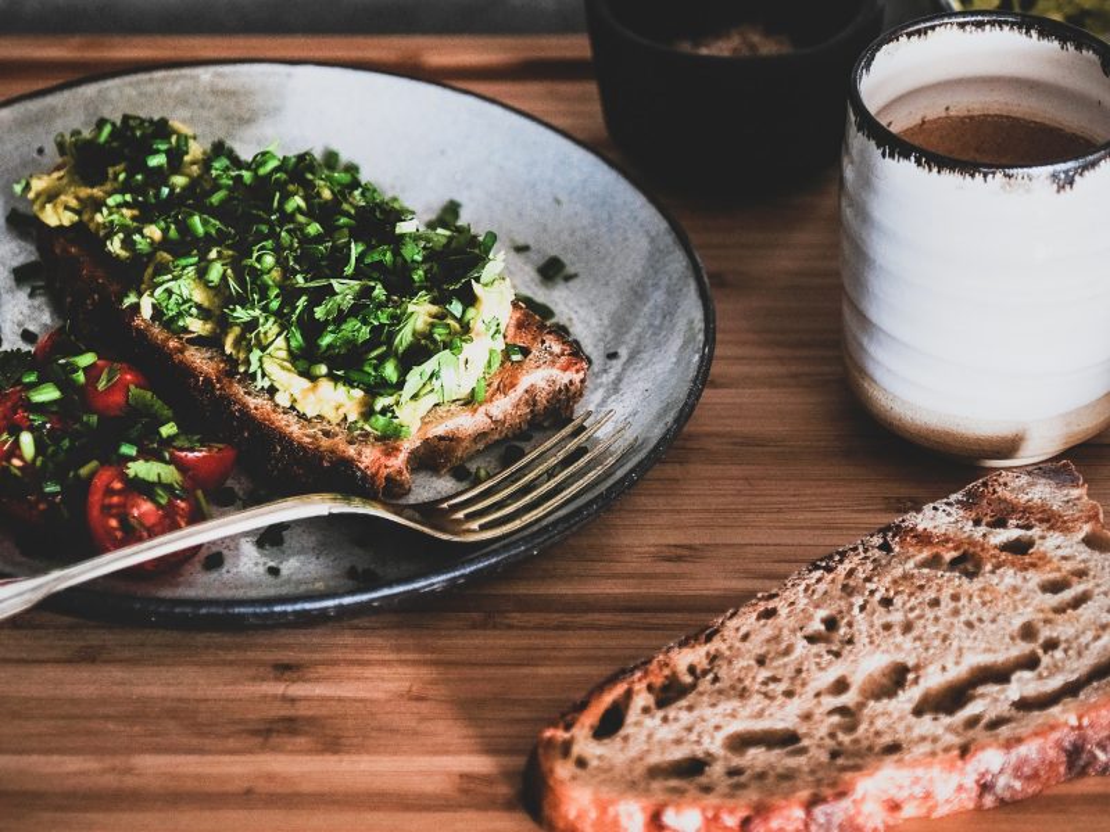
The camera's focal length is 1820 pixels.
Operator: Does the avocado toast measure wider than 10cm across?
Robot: no
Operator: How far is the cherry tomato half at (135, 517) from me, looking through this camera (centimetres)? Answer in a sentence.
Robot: I'd say 35.8cm.
